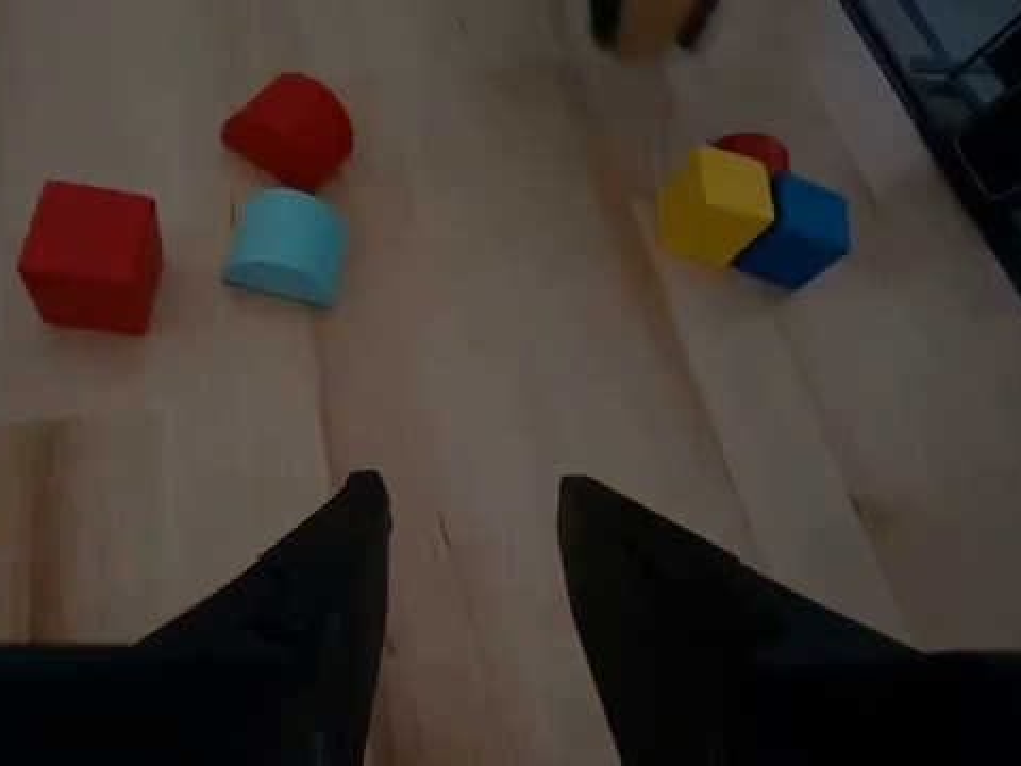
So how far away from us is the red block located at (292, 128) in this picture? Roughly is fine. 234mm
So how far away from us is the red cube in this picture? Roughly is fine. 184mm
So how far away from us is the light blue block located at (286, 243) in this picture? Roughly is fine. 215mm
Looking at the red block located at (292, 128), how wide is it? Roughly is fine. 38mm
